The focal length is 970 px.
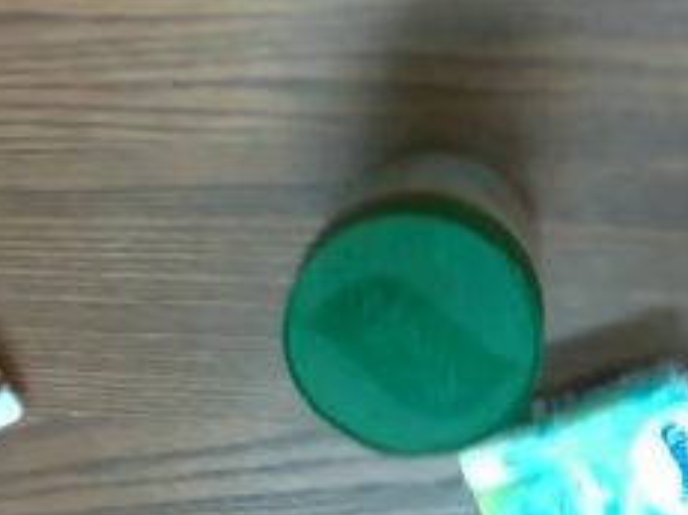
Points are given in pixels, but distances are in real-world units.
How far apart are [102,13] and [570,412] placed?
198 millimetres

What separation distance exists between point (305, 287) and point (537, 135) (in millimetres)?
106

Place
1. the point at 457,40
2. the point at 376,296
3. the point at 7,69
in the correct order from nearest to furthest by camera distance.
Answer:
the point at 376,296 → the point at 457,40 → the point at 7,69

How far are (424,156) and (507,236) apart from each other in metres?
0.067

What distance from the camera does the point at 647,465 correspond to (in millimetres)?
303

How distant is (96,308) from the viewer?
0.349 m

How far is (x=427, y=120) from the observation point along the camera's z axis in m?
0.312

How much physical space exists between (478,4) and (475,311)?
10.8cm

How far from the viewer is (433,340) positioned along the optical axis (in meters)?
0.242

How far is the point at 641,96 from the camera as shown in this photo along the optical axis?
0.988 feet

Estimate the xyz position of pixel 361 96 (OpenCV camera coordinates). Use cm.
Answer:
(0.5, -5.1, 31.3)

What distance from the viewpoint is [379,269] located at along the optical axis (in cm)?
23.9

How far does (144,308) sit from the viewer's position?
0.347m

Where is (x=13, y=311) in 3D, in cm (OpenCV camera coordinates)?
(-12.5, 2.0, 35.5)

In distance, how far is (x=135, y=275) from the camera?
343 mm

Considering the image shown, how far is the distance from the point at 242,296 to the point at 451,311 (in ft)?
0.382

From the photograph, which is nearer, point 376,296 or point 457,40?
point 376,296

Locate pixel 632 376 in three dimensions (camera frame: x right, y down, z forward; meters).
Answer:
(0.092, 0.039, 0.319)

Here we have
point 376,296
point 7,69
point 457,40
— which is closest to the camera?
point 376,296

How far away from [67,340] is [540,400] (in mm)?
173

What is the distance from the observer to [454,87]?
308 millimetres

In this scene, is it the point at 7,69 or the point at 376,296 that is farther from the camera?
the point at 7,69
